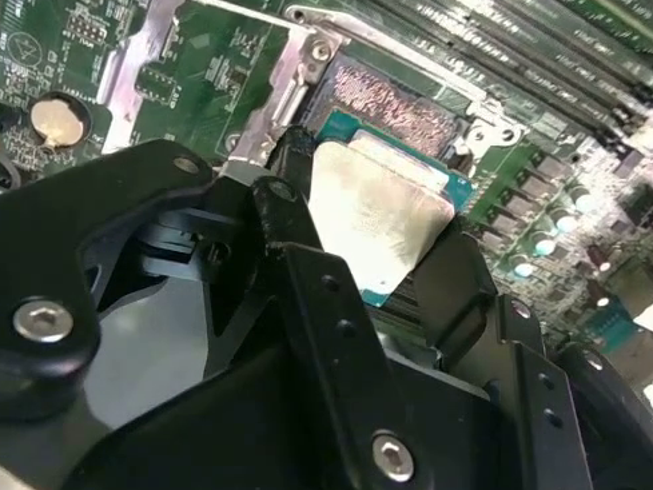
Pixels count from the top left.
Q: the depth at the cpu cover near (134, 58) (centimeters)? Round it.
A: Looks like 15cm.
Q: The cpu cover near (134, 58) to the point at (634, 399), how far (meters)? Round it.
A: ~0.15m
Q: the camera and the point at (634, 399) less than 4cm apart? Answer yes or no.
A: No.
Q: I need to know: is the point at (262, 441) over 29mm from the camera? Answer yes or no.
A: Yes.
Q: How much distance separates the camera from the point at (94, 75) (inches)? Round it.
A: 8in, roughly.
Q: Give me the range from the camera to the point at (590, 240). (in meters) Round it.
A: It's 0.24m away.
